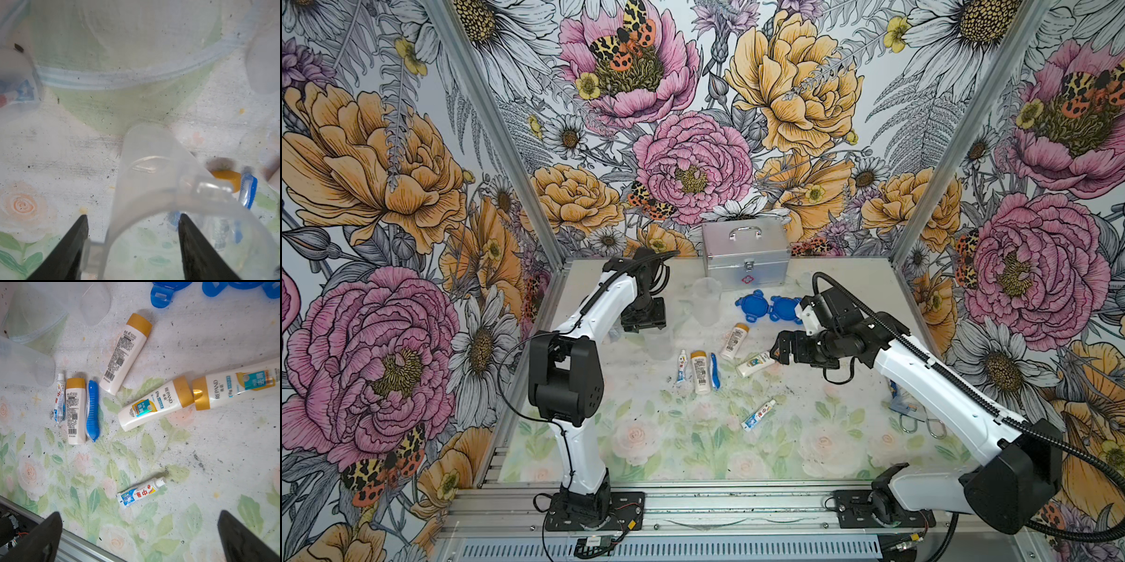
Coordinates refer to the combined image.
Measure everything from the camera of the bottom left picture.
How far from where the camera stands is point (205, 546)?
0.790ft

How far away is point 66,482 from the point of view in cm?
34.5

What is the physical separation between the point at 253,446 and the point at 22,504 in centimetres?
53.6

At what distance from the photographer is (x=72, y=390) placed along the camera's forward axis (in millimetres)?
298

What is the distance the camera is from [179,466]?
0.252 metres

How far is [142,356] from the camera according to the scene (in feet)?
0.878

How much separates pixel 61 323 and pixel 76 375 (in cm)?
10.8

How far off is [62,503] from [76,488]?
0.058m

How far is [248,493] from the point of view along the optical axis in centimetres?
21.7

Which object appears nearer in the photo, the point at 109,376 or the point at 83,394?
the point at 109,376

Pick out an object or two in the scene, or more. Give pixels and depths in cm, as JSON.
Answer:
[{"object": "white orange-capped bottles", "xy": [151, 405], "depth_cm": 23.8}]

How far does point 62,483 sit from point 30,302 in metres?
0.390

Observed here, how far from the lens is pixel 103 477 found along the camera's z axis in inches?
12.12

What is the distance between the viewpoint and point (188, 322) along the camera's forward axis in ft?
0.783

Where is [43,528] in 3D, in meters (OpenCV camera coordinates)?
(-0.048, 0.050, 0.076)

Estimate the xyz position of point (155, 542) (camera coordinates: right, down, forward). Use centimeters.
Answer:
(2.7, 20.1, 27.2)

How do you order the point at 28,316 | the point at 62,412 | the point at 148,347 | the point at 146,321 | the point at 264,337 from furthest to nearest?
the point at 28,316 > the point at 62,412 > the point at 148,347 > the point at 146,321 > the point at 264,337
